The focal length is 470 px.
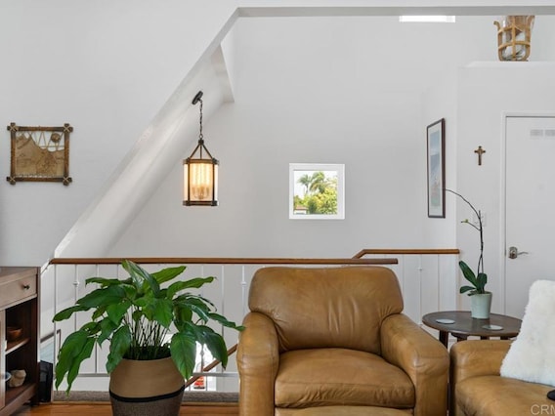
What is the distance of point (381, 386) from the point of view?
2.19 meters

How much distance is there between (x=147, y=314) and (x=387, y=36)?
4157mm

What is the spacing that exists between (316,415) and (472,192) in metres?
2.88

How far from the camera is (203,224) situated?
514 centimetres

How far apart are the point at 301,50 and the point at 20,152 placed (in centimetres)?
322

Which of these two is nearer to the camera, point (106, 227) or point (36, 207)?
point (36, 207)

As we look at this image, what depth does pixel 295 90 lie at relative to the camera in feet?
16.7

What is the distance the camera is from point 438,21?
5124 millimetres

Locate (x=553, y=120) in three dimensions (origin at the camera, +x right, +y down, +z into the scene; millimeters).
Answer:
(2438, -773, 4184)

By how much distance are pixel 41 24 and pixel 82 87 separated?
454mm

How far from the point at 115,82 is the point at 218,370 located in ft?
10.9

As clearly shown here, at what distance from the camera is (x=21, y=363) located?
2.80 meters

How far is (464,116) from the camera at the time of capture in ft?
13.7

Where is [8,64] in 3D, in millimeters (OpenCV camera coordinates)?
(-1657, -881, 2828)

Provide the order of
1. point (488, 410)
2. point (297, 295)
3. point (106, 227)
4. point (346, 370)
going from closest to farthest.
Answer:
1. point (488, 410)
2. point (346, 370)
3. point (297, 295)
4. point (106, 227)

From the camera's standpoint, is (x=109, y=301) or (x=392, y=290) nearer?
(x=109, y=301)

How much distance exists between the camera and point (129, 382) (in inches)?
92.7

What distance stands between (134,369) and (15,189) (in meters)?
1.39

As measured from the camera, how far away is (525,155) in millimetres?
4202

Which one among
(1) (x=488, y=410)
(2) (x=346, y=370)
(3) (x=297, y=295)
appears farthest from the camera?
(3) (x=297, y=295)

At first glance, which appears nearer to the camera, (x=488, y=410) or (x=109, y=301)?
(x=488, y=410)

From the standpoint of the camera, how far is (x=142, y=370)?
2.36 metres

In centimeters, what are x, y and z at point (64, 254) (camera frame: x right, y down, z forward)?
(-170, 37, 368)
